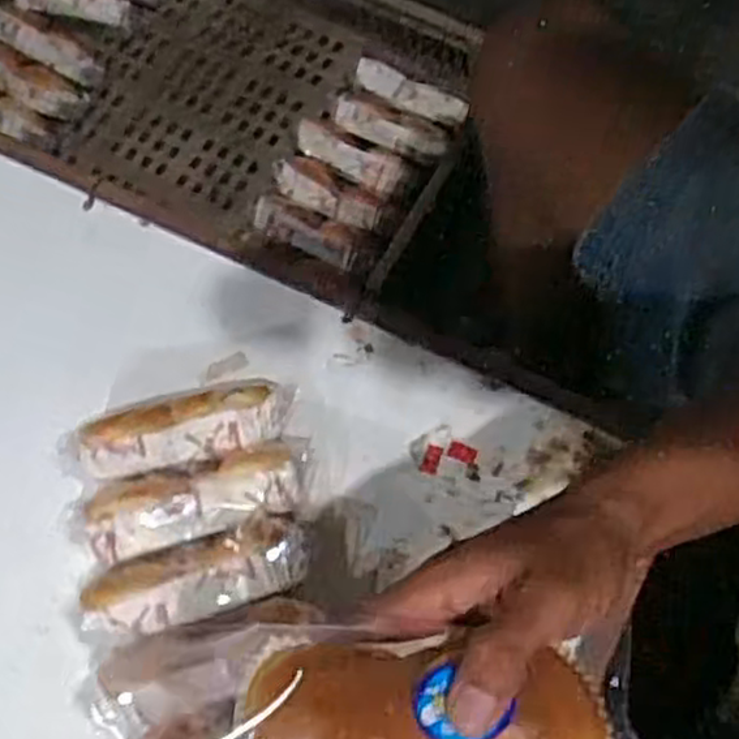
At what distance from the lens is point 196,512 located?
0.601 m

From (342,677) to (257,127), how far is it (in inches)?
29.37

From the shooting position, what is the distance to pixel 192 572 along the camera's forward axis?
1.919 ft

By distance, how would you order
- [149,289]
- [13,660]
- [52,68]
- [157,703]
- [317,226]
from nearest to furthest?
[157,703] → [13,660] → [149,289] → [317,226] → [52,68]

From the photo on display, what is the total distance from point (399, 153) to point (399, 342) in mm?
347

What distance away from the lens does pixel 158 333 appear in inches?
27.25

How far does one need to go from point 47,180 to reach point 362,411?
1.020ft

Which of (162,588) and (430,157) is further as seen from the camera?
(430,157)

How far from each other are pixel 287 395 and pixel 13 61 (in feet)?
1.999

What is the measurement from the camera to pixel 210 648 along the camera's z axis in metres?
0.570

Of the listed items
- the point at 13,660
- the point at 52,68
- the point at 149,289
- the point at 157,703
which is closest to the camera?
the point at 157,703

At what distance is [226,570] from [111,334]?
0.688 ft

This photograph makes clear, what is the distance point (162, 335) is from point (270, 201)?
30.4cm

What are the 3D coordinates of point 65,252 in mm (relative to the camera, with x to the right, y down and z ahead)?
(-227, -89, 711)

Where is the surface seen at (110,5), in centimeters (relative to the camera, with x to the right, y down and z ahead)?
(-29.6, -41.6, 106.2)

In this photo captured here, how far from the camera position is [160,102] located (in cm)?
103.0

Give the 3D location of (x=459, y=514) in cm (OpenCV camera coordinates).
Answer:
(6.3, 9.9, 64.7)

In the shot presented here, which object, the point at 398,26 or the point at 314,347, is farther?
the point at 398,26

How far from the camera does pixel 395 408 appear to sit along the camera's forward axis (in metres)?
0.675

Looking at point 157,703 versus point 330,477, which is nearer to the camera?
point 157,703

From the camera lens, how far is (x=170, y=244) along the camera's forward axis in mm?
715

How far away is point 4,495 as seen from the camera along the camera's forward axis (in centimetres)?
65.7

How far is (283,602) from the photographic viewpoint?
586mm
